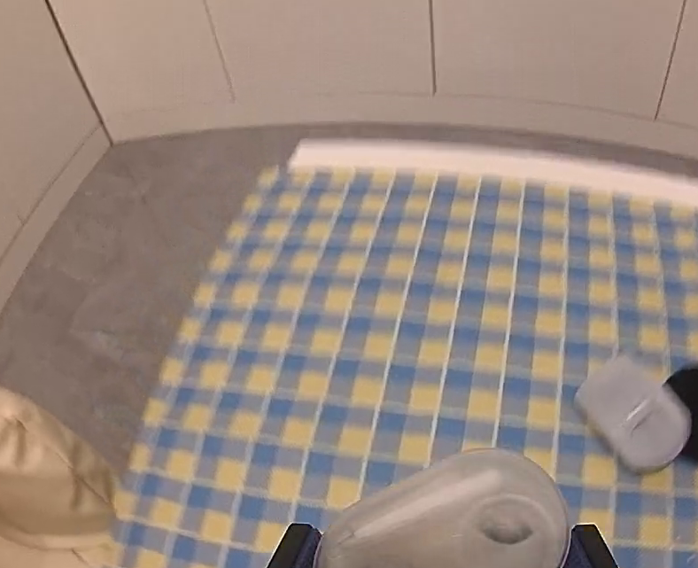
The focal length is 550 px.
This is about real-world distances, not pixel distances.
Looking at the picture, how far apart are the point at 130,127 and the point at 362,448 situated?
138.2cm

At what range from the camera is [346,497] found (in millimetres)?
238

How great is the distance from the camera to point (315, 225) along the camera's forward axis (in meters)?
0.36

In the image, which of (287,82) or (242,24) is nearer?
(242,24)

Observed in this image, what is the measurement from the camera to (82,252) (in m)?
1.15

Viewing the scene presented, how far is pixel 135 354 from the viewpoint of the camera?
3.021ft

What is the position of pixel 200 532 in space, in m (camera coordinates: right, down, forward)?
(-0.076, 0.116, 0.238)

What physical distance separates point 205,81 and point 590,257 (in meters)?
1.15

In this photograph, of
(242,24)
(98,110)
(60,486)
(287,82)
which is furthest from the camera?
(98,110)

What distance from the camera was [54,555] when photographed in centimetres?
29.1

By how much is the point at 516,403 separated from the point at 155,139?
1361 mm

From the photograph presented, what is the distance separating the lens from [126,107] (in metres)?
1.32

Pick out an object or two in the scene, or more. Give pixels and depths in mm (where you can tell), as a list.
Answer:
- table [407, 299]: 306 mm
- clear oval lid [443, 564]

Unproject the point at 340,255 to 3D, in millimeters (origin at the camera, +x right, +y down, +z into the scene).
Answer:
(-5, -18, 336)

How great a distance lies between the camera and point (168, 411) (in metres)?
0.29

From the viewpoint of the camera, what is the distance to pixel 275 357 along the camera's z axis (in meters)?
0.30

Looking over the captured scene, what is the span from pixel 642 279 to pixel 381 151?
0.679 feet

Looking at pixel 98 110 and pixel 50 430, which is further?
pixel 98 110
